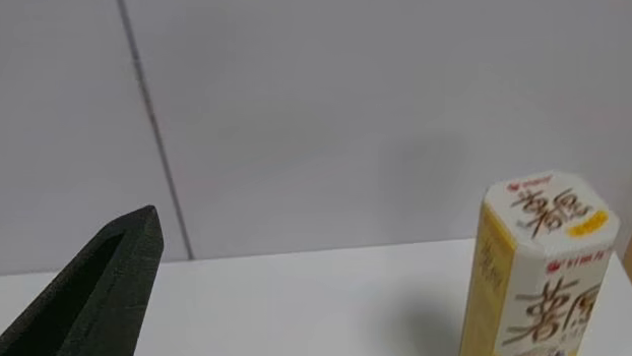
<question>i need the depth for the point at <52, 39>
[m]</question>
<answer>0.462 m</answer>
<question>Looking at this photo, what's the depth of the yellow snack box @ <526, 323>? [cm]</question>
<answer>32.8 cm</answer>
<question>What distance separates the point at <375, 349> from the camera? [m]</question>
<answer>0.534 m</answer>
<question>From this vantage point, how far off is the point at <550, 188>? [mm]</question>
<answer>330 mm</answer>
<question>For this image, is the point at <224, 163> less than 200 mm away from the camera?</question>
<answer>no</answer>
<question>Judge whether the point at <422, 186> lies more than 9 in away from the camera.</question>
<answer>yes</answer>
